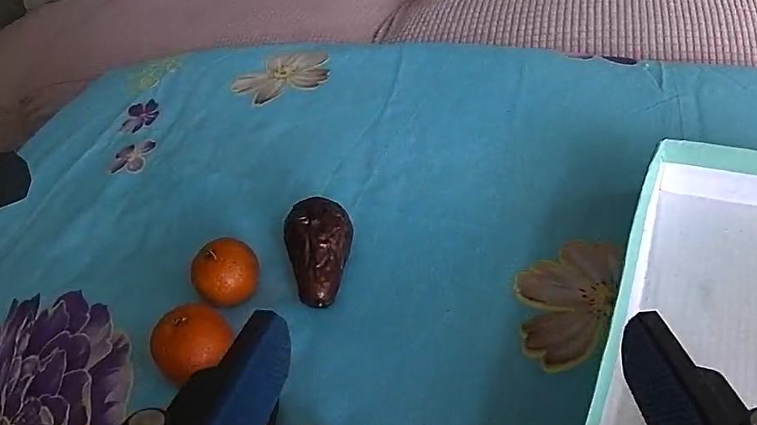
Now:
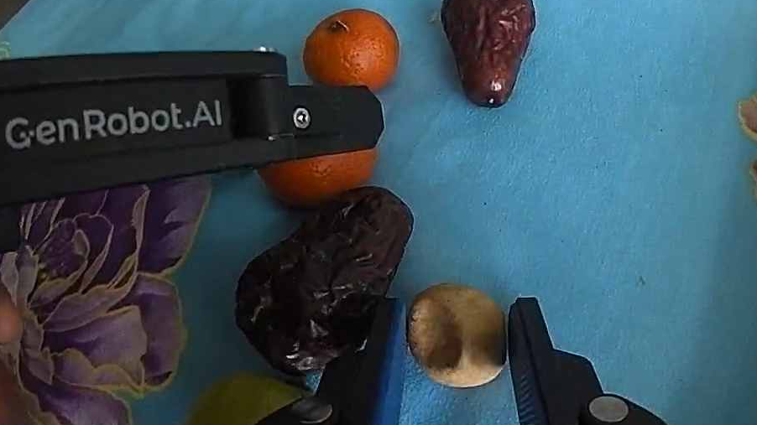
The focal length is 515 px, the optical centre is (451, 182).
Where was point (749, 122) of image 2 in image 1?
[522, 291]
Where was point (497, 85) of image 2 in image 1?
[321, 294]
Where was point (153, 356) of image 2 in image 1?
out of view
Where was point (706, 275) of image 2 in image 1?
[475, 416]
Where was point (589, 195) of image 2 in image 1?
[388, 368]
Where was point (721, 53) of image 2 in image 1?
[505, 233]
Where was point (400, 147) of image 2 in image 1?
hidden
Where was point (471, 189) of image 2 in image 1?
[307, 372]
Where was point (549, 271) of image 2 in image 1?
out of view
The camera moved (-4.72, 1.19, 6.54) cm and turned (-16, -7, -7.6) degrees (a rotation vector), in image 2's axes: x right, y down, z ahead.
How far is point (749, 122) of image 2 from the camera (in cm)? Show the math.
Match in image 1: (522, 291)
Lens distortion: too large to triangulate
Depth ≈ 15.7 cm
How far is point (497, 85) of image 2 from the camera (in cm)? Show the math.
Match in image 1: (321, 294)
Lens distortion: small
Without the rotation = (321, 294) rotated by (16, 7, 7.6) degrees = (384, 134)
Disparity in x = 384 - 497 = -113 px
Pixels from centre = 384 - 451 = -67 px
Depth = (focal length × move right - pixels from centre × move ahead) / disparity = (515 × (-4.72) - (-67) × 6.54) / (-113) = (-2430.8 - (-438.18)) / (-113) = -1992.62 / (-113) = 17.6 cm
